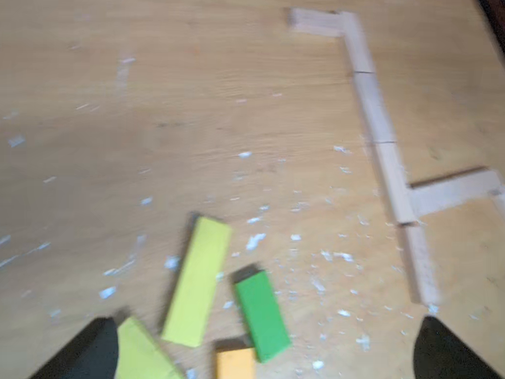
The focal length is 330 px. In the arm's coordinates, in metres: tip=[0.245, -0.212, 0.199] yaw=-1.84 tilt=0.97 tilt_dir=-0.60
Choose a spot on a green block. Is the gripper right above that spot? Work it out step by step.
Green block: pixel (255, 292)
Spot straight below the gripper: (154, 317)
Gap right in the picture: about 0.077 m
Gap up in the picture: about 0.017 m
Picture right, in the arm's axes = (cos(yaw), sin(yaw)) = (cos(-1.84), sin(-1.84)) = (-0.266, -0.964)
Picture up, in the arm's axes = (-sin(yaw), cos(yaw)) = (0.964, -0.266)
Move = gap right * picture right + gap up * picture up = 0.077 * (-0.266, -0.964) + 0.017 * (0.964, -0.266) = (-0.004, -0.079) m
Target = tip + move = (0.245, -0.212) + (-0.004, -0.079) = (0.241, -0.291) m
Distance to move = sqrt((-0.004)^2 + (-0.079)^2) = 0.079 m
Lined up (within 0.02 m)? 0.079 >= 0.02, so no
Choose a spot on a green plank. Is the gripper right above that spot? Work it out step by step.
Green plank: pixel (186, 320)
Spot straight below the gripper: (154, 317)
Gap right in the picture: about 0.022 m
Gap up in the picture: about -0.002 m
Picture right, in the arm's axes = (cos(yaw), sin(yaw)) = (cos(-1.84), sin(-1.84)) = (-0.266, -0.964)
Picture up, in the arm's axes = (-sin(yaw), cos(yaw)) = (0.964, -0.266)
Move = gap right * picture right + gap up * picture up = 0.022 * (-0.266, -0.964) + (-0.002) * (0.964, -0.266) = (-0.008, -0.021) m
Target = tip + move = (0.245, -0.212) + (-0.008, -0.021) = (0.237, -0.233) m
Distance to move = sqrt((-0.008)^2 + (-0.021)^2) = 0.022 m
Lined up (within 0.02 m)? 0.022 >= 0.02, so no
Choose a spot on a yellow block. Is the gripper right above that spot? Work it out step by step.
Yellow block: pixel (235, 361)
Spot straight below the gripper: (154, 317)
Gap right in the picture: about 0.062 m
Gap up in the picture: about -0.029 m
Picture right, in the arm's axes = (cos(yaw), sin(yaw)) = (cos(-1.84), sin(-1.84)) = (-0.266, -0.964)
Picture up, in the arm's axes = (-sin(yaw), cos(yaw)) = (0.964, -0.266)
Move = gap right * picture right + gap up * picture up = 0.062 * (-0.266, -0.964) + (-0.029) * (0.964, -0.266) = (-0.044, -0.052) m
Target = tip + move = (0.245, -0.212) + (-0.044, -0.052) = (0.201, -0.264) m
Distance to move = sqrt((-0.044)^2 + (-0.052)^2) = 0.068 m
Lined up (within 0.02 m)? 0.068 >= 0.02, so no
